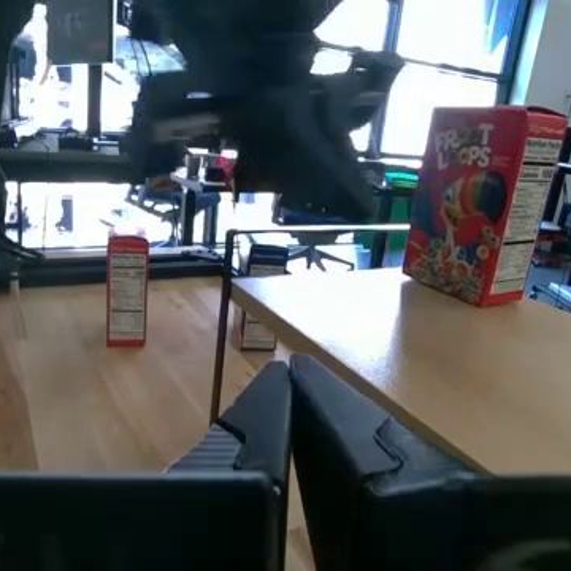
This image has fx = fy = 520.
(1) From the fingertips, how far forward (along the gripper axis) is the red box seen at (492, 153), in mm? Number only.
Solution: 222
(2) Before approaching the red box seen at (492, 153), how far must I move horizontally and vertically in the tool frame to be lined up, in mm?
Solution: 140 right; 23 up
